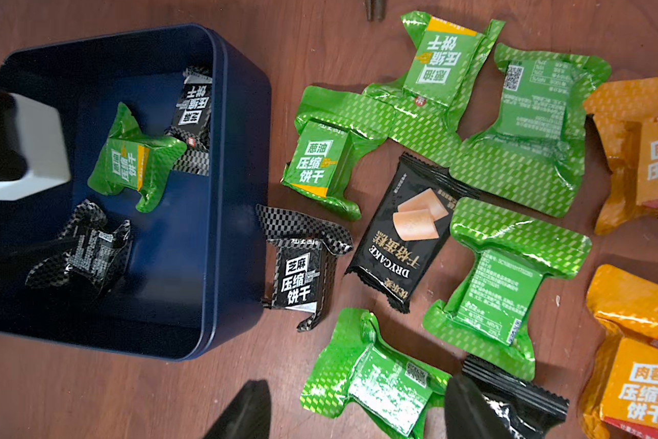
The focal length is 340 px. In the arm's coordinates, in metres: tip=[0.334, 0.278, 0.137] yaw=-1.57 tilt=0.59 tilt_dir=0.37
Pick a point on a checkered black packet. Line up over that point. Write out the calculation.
Checkered black packet: at (309, 240)
Where the gripper would land: (412, 311)
Offset right in the image: about -0.063 m
Offset up in the image: about 0.041 m
Image right, in the arm's axes = (cos(yaw), sin(yaw)) = (cos(-1.57), sin(-1.57)) = (0.001, -1.000)
Image up, in the arm's axes = (-sin(yaw), cos(yaw)) = (1.000, 0.001)
Move = offset right * image right + offset up * image up = -0.063 * (0.001, -1.000) + 0.041 * (1.000, 0.001) = (0.041, 0.063) m
Target = tip + move = (0.334, 0.278) + (0.041, 0.063) = (0.375, 0.341) m
Distance to move = sqrt(0.041^2 + 0.063^2) = 0.075 m
Lined up already (within 0.02 m)? 0.075 >= 0.02, so no
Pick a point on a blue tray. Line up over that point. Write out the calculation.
Blue tray: at (183, 303)
Where the gripper would land: (412, 311)
Offset right in the image: about -0.169 m
Offset up in the image: about -0.004 m
Image right, in the arm's axes = (cos(yaw), sin(yaw)) = (cos(-1.57), sin(-1.57)) = (0.001, -1.000)
Image up, in the arm's axes = (-sin(yaw), cos(yaw)) = (1.000, 0.001)
Move = offset right * image right + offset up * image up = -0.169 * (0.001, -1.000) + (-0.004) * (1.000, 0.001) = (-0.004, 0.169) m
Target = tip + move = (0.334, 0.278) + (-0.004, 0.169) = (0.330, 0.447) m
Distance to move = sqrt((-0.004)^2 + 0.169^2) = 0.169 m
Lined up already (within 0.02 m)? 0.169 >= 0.02, so no
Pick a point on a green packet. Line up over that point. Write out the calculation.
Green packet: at (524, 250)
Where the gripper would land: (412, 311)
Offset right in the image: about 0.063 m
Offset up in the image: about 0.037 m
Image right, in the arm's axes = (cos(yaw), sin(yaw)) = (cos(-1.57), sin(-1.57)) = (0.001, -1.000)
Image up, in the arm's axes = (-sin(yaw), cos(yaw)) = (1.000, 0.001)
Move = offset right * image right + offset up * image up = 0.063 * (0.001, -1.000) + 0.037 * (1.000, 0.001) = (0.037, -0.063) m
Target = tip + move = (0.334, 0.278) + (0.037, -0.063) = (0.371, 0.215) m
Distance to move = sqrt(0.037^2 + (-0.063)^2) = 0.073 m
Lined up already (within 0.02 m)? 0.073 >= 0.02, so no
